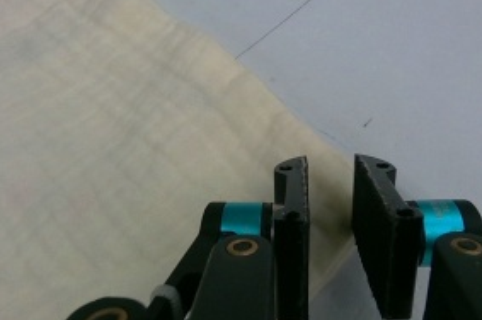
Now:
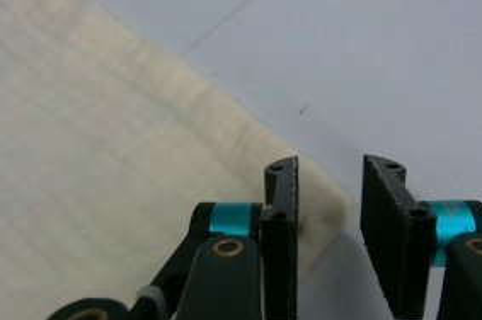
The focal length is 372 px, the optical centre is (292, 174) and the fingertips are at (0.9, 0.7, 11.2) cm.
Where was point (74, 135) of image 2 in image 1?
[111, 121]
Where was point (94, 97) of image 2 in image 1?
[130, 81]
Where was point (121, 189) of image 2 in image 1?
[157, 181]
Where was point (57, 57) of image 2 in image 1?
[94, 39]
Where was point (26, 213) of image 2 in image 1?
[66, 206]
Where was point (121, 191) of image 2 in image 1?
[157, 183]
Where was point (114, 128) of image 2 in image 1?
[149, 114]
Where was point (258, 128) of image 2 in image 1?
[290, 120]
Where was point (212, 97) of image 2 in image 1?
[245, 84]
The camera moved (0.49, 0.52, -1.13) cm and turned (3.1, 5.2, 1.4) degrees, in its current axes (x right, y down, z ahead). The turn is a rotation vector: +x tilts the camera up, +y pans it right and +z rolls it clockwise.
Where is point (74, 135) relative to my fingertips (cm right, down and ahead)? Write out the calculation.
In image 1: (111, 121)
Lens distortion: small
Corrected for the turn = (111, 121) rotated by (-3.1, -5.2, -1.4) degrees = (67, 144)
Disparity in y = 144 - 135 = 9 px, too small to triangulate
Depth by eye ≈ 13.7 cm
Right of the camera = (x - centre x) * depth / focal length = (74 - 292) * 13.7 / 372 = -8.0 cm
Down from the camera = (y - centre y) * depth / focal length = (135 - 174) * 13.7 / 372 = -1.4 cm
From the fingertips = (right, down, depth) - fingertips = (-8.0, -1.4, 13.7) - (0.9, 0.7, 11.2) = (-8.9, -2.1, 2.5) cm
Would the fingertips close on that exact spot? no
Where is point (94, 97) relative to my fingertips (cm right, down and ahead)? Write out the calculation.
In image 1: (130, 81)
Lens distortion: small
Corrected for the turn = (130, 81) rotated by (-3.1, -5.2, -1.4) degrees = (88, 103)
Disparity in x = 88 - 94 = -6 px, too small to triangulate
Depth by eye ≈ 14.4 cm
Right of the camera = (x - centre x) * depth / focal length = (94 - 292) * 14.4 / 372 = -7.7 cm
Down from the camera = (y - centre y) * depth / focal length = (97 - 174) * 14.4 / 372 = -3.0 cm
From the fingertips = (right, down, depth) - fingertips = (-7.7, -3.0, 14.4) - (0.9, 0.7, 11.2) = (-8.6, -3.7, 3.2) cm
Would the fingertips close on that exact spot? no
